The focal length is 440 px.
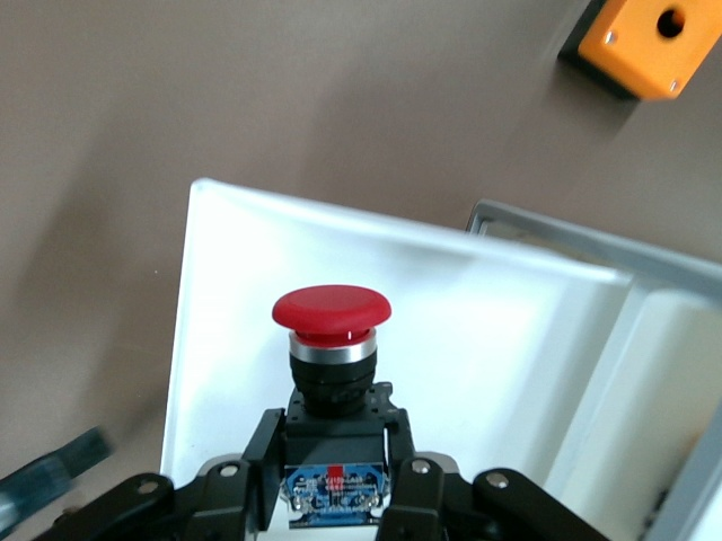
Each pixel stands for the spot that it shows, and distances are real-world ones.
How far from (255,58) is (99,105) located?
0.439ft

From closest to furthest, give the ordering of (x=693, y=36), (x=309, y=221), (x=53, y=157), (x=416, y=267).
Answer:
1. (x=309, y=221)
2. (x=416, y=267)
3. (x=693, y=36)
4. (x=53, y=157)

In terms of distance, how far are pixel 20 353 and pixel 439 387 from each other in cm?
40.2

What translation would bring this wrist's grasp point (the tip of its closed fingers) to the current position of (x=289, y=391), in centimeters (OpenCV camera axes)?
(-3.7, 1.7, 11.6)

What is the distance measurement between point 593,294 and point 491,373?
81 mm

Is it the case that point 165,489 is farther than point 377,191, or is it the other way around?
point 377,191

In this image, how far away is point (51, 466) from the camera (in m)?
0.412

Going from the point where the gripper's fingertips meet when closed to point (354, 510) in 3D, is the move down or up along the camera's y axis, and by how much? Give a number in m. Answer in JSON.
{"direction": "down", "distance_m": 0.022}

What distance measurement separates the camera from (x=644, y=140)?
0.403 m

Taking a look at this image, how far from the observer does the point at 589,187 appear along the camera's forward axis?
0.412 metres

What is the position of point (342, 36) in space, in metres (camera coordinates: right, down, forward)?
(-0.017, -0.193, 0.354)

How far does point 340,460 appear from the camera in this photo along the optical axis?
0.476 feet

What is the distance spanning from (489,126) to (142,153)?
30.1 centimetres

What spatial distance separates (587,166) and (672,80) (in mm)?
94

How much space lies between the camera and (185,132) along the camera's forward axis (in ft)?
1.203

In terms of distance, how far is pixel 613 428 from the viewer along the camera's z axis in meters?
0.251

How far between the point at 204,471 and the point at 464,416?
215 millimetres

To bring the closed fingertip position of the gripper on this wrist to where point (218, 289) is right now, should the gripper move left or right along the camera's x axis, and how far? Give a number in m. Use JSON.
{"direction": "left", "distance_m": 0.072}

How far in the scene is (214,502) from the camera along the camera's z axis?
0.100 m

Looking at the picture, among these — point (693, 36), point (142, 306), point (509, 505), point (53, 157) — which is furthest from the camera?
point (142, 306)

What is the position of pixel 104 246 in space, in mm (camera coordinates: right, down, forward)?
(-234, -23, 391)

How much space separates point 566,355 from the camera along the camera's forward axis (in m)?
0.282

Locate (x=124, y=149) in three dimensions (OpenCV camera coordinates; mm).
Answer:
(-202, -104, 367)

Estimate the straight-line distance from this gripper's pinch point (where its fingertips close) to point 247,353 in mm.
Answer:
119

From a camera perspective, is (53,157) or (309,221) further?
(53,157)

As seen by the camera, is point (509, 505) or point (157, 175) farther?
point (157, 175)

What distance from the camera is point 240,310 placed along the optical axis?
0.257 m
